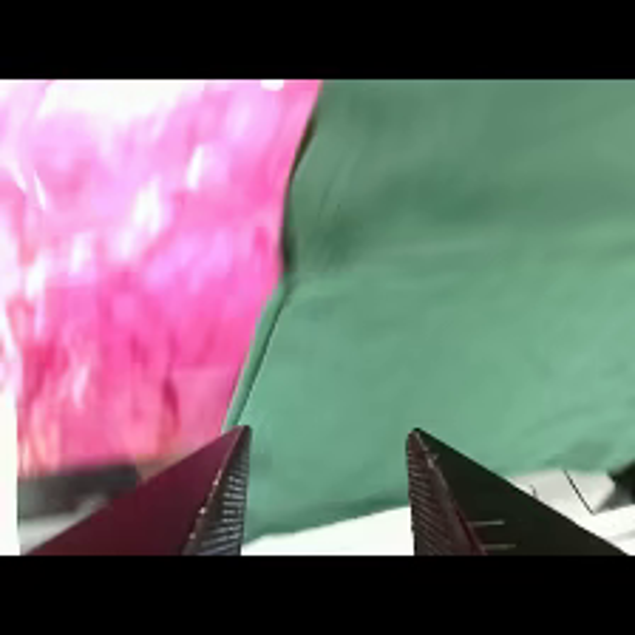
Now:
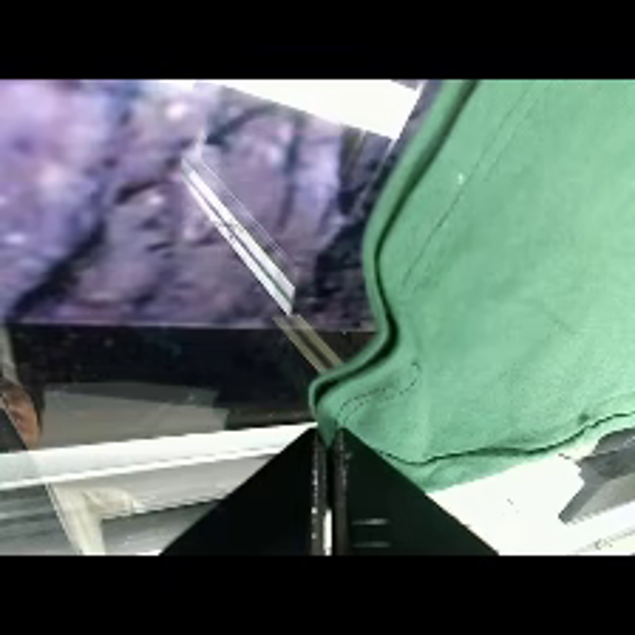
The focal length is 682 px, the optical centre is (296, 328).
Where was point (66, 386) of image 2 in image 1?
[91, 494]
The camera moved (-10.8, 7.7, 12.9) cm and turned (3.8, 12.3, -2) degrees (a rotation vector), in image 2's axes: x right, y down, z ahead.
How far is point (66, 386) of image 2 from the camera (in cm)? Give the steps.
Match in image 1: (91, 494)
Lens distortion: small
Without the rotation = (91, 494) rotated by (-3.8, -12.3, 2) degrees = (-96, 551)
Disparity in y = 551 − 386 = 165 px
Pixels from centre = 551 − 328 = 223 px
Depth = (focal length × move down − pixels from centre × move ahead) / disparity = (682 × 7.7 − 223 × 12.9) / 165 = (5251.4 − 2876.7) / 165 = 2374.7 / 165 = 14.4 cm
